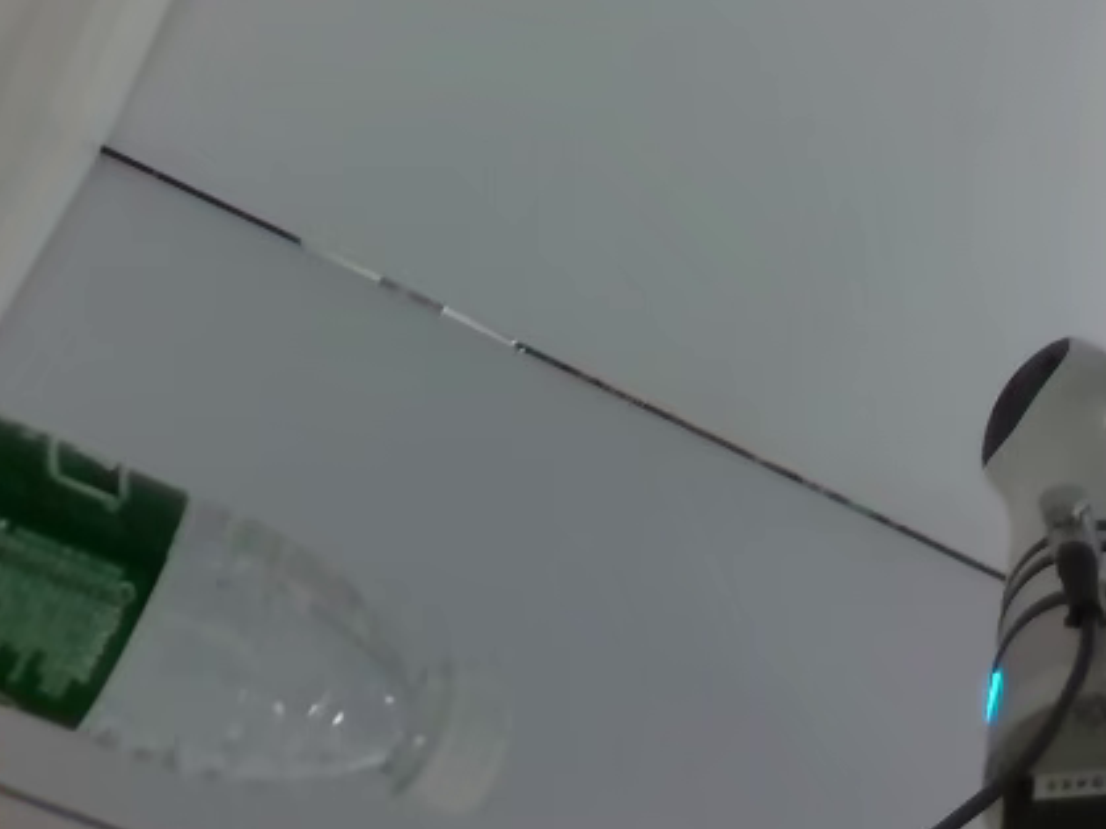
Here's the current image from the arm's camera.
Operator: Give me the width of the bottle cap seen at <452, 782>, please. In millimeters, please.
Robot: approximately 17 mm
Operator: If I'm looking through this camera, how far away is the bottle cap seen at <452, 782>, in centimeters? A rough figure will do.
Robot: approximately 39 cm
